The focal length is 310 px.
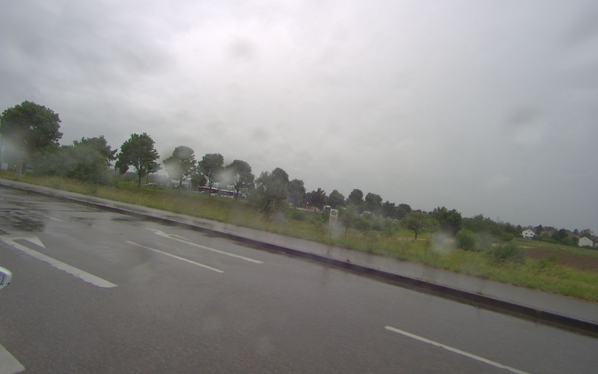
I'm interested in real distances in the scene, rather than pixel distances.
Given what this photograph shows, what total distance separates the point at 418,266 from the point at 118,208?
11721mm

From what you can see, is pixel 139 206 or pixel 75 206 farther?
pixel 139 206

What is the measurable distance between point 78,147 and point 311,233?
40.5 metres

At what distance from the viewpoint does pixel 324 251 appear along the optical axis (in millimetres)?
9185

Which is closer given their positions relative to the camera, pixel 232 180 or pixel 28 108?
pixel 28 108

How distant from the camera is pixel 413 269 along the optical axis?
27.0 feet

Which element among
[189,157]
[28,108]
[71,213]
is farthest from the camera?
[189,157]

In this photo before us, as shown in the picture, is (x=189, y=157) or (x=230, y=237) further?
(x=189, y=157)

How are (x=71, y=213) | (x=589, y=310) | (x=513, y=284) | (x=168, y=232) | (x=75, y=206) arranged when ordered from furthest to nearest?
(x=75, y=206), (x=71, y=213), (x=168, y=232), (x=513, y=284), (x=589, y=310)

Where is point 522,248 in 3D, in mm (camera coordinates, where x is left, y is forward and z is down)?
(-25040, 34673, 5801)

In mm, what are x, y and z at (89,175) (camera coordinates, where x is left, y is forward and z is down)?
(27096, 39489, -2432)

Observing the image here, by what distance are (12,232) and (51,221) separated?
2046mm

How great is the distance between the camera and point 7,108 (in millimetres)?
40361

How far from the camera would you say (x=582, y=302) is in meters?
7.05

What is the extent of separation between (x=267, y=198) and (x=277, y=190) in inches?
78.8

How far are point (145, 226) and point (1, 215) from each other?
3501mm

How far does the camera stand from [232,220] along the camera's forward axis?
13241mm

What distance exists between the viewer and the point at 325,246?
10.3 meters

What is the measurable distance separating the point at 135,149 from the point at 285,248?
56097mm

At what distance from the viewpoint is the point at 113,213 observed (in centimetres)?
1250

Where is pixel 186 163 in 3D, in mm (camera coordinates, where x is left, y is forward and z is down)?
(23375, 63087, -6240)

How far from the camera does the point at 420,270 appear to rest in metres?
8.17

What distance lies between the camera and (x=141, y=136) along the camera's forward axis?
57737mm
